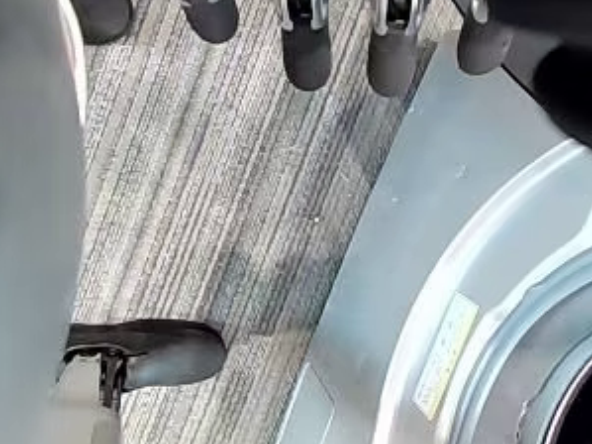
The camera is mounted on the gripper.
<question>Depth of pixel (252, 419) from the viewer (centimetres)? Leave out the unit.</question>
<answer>73.2</answer>
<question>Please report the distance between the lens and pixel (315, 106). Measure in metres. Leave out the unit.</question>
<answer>0.639</answer>
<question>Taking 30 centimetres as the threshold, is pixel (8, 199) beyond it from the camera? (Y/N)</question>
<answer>N</answer>
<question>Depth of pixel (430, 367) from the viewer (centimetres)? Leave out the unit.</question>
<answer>45.9</answer>
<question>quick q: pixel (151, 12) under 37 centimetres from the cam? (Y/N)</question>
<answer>N</answer>
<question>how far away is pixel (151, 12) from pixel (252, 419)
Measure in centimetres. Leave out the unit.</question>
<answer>45.0</answer>
